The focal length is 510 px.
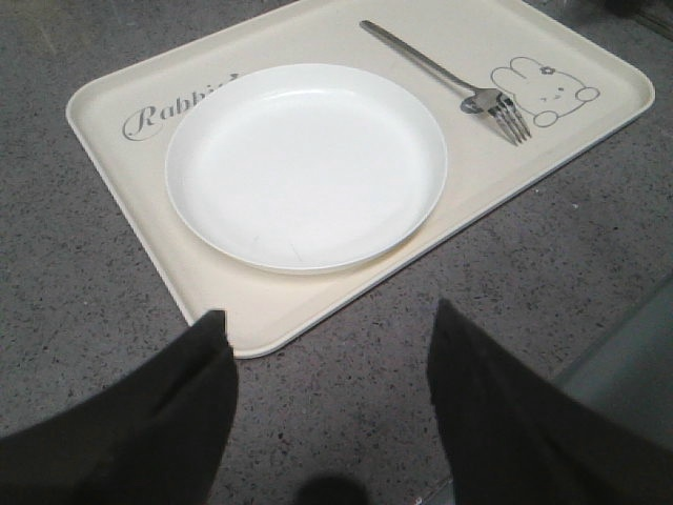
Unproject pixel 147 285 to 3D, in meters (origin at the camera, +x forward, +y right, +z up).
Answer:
(0.305, -0.112, -0.033)

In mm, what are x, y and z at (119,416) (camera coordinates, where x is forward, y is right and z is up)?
(73, -31, -26)

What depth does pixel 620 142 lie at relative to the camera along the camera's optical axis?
0.37 meters

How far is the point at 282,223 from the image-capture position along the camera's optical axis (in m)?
0.33

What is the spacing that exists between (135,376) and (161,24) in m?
0.45

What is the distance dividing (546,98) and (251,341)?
28.4 centimetres

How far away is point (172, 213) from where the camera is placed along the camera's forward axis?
0.34m

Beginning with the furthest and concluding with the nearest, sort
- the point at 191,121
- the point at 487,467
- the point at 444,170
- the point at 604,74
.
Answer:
1. the point at 604,74
2. the point at 191,121
3. the point at 444,170
4. the point at 487,467

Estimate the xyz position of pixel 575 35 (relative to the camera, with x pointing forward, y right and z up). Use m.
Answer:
(0.427, 0.196, 0.159)

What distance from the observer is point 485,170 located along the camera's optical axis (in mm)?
353

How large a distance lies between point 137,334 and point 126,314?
1.5cm

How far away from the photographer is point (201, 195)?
339 millimetres

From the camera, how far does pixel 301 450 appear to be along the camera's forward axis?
0.821 feet

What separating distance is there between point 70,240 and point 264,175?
12.8 centimetres

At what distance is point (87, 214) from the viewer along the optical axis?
1.108 ft

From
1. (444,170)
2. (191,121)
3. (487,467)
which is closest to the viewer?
(487,467)

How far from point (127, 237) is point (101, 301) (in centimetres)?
4.6

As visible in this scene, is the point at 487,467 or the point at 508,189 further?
the point at 508,189

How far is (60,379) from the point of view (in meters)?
0.27

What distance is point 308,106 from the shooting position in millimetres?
389

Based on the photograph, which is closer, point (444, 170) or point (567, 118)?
point (444, 170)

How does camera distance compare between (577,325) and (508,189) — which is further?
(508,189)

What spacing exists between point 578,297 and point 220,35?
0.34 meters
